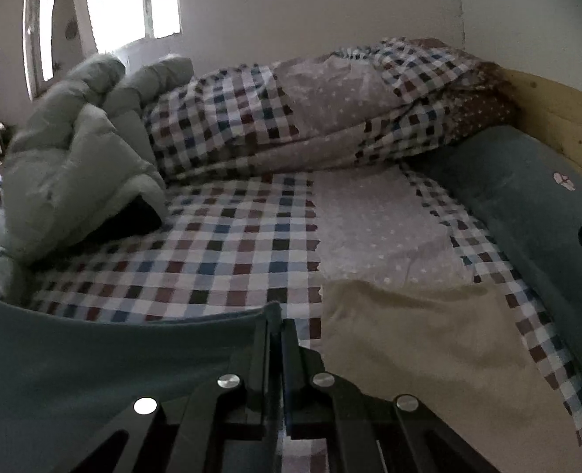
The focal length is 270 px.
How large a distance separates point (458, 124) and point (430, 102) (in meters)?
0.100

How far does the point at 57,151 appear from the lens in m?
0.325

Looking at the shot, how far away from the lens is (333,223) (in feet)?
1.453

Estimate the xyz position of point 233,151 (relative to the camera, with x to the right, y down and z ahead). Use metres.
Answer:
(-0.118, -0.180, 0.539)

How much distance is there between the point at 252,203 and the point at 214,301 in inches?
9.24

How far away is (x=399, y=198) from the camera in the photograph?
534 millimetres

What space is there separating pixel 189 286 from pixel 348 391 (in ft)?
0.989

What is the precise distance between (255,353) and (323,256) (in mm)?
289

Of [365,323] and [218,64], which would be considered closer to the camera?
[365,323]

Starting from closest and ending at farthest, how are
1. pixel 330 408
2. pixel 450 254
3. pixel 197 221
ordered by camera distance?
pixel 330 408, pixel 450 254, pixel 197 221

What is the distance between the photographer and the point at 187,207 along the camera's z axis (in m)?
0.484

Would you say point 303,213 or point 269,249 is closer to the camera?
point 269,249

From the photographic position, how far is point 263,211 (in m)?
0.476

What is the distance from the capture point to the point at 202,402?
60mm

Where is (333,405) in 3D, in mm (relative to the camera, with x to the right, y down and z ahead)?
(12, 45, 63)

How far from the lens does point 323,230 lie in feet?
1.387

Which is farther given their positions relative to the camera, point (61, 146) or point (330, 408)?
point (61, 146)

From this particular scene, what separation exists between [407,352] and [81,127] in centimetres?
56.9

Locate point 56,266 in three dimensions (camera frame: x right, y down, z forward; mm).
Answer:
(-437, 46, 363)

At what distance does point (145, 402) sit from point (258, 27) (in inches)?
42.81

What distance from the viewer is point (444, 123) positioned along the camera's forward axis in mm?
529

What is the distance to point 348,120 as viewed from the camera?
53.0 cm

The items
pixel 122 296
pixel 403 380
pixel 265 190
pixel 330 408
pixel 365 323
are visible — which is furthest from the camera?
pixel 265 190
